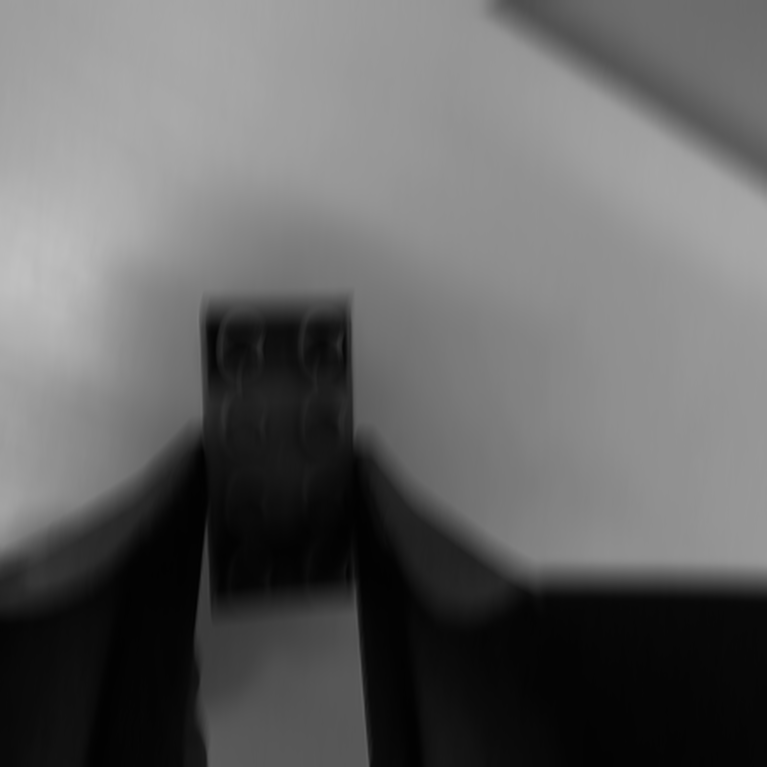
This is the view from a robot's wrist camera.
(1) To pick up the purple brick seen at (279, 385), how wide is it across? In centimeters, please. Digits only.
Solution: 2.8
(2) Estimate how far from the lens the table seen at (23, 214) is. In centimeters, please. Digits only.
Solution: 13.9
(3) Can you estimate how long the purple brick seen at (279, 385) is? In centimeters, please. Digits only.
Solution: 5.8
